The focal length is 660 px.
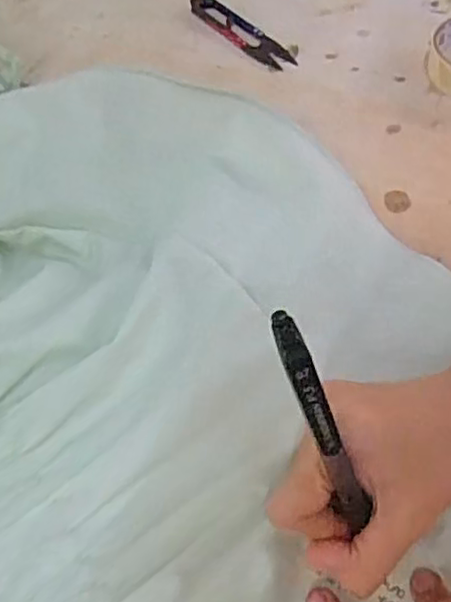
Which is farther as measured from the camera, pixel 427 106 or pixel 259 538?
pixel 427 106

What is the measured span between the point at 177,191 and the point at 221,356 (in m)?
0.114

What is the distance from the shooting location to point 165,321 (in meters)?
0.336

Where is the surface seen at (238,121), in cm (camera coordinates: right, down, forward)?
(1.0, -10.5, 38.5)

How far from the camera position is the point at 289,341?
210 millimetres

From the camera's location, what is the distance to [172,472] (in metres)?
0.310

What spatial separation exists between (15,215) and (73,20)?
254 millimetres

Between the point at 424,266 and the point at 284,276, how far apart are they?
8.2 cm

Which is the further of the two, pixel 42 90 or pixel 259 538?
pixel 42 90

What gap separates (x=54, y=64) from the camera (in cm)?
53.5

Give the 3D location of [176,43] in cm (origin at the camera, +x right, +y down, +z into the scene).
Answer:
(-3.5, -20.4, 53.0)

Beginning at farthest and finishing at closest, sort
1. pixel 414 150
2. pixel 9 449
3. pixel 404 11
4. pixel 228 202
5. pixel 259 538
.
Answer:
pixel 404 11, pixel 414 150, pixel 228 202, pixel 9 449, pixel 259 538

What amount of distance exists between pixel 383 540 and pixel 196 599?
0.082m

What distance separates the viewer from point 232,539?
28.8cm

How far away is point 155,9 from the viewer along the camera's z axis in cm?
56.0

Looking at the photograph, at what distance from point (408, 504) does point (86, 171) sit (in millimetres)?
260

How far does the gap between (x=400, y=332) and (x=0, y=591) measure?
0.725 ft

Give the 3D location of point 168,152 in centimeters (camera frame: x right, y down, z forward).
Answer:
(-3.1, -8.7, 39.4)

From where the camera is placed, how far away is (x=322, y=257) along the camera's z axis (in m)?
0.359

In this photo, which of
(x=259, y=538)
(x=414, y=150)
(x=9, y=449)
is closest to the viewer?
(x=259, y=538)

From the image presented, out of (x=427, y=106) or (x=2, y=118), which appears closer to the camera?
(x=2, y=118)

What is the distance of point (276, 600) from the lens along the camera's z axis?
270mm

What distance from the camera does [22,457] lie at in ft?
1.054
